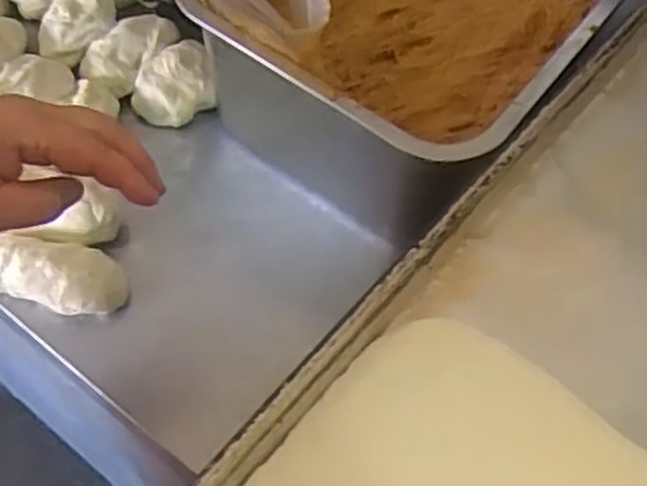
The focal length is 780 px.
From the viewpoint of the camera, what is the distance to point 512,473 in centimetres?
35.5

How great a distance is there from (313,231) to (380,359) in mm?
258

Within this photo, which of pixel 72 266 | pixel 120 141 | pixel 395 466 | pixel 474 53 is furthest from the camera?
pixel 474 53

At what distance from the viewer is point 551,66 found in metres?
0.521

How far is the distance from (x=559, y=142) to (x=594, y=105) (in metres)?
0.039

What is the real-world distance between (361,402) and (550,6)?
0.434 metres

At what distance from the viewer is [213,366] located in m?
0.613

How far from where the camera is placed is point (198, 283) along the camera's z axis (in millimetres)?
611

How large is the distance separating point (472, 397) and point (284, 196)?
0.304m

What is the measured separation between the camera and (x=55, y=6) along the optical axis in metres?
0.658

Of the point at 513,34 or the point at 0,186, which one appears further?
the point at 513,34

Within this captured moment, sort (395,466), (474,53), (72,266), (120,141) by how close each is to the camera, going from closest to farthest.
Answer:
(395,466) → (120,141) → (72,266) → (474,53)

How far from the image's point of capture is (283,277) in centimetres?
61.9

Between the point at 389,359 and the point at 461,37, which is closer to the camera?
the point at 389,359

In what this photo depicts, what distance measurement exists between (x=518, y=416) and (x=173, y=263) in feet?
1.059

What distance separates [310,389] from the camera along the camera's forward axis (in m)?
0.358

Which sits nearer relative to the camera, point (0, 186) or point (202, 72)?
point (0, 186)

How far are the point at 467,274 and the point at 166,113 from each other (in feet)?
1.089

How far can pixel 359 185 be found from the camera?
2.047 ft

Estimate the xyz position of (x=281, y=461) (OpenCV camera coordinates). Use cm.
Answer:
(-1.9, 9.9, 35.5)

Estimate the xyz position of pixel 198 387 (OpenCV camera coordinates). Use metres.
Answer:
(-0.098, 0.113, 0.617)

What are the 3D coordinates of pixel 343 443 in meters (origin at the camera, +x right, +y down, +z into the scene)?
(0.009, 0.092, 0.361)

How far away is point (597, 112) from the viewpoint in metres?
0.482
